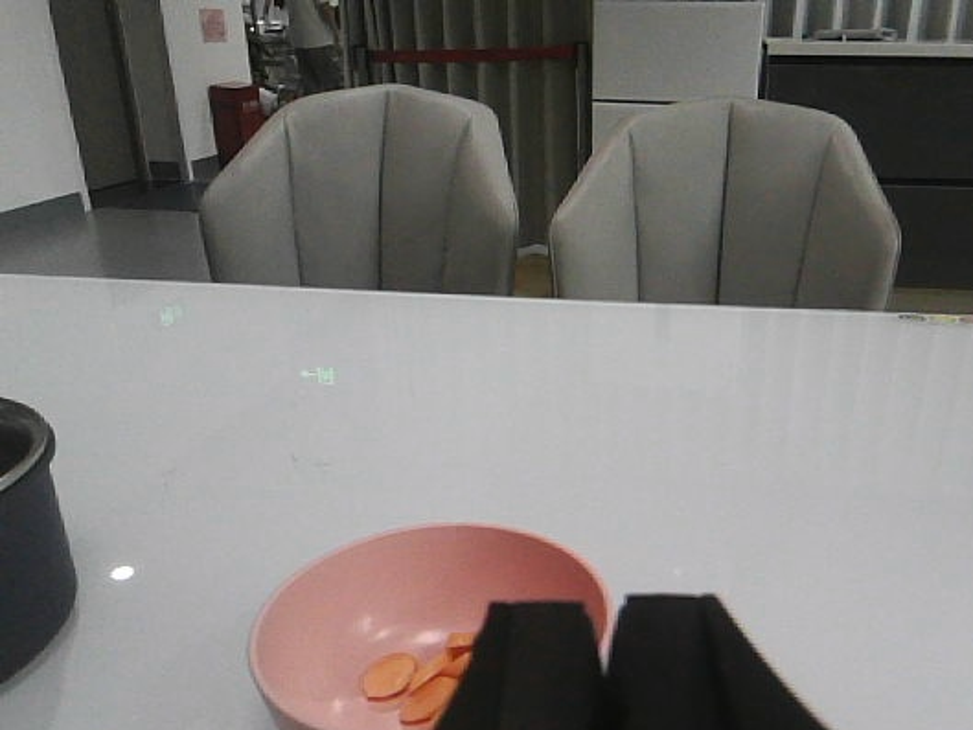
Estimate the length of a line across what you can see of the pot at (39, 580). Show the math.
Actual size ≈ 10.8 cm
Edge pixels: (38, 414), (38, 653)
Apparent size = 653 - 414 = 239 px
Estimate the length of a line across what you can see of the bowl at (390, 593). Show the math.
Actual size ≈ 13.2 cm
Edge pixels: (278, 727), (546, 539)
Apparent size = sqrt((546 - 278)^2 + (727 - 539)^2) = 327 px
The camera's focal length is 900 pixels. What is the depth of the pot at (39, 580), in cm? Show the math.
Distance = focal length * actual size / apparent size = 900 * 10.8 / 239 = 40.7 cm
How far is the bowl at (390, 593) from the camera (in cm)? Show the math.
Distance = focal length * actual size / apparent size = 900 * 13.2 / 327 = 36.3 cm
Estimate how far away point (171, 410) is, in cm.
65.5
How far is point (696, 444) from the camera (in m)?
0.604
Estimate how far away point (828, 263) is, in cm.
116.3
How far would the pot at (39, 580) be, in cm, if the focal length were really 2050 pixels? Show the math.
Distance = focal length * actual size / apparent size = 2050 * 10.8 / 239 = 92.6 cm
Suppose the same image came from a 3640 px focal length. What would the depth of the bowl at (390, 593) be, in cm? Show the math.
Distance = focal length * actual size / apparent size = 3640 * 13.2 / 327 = 146.9 cm
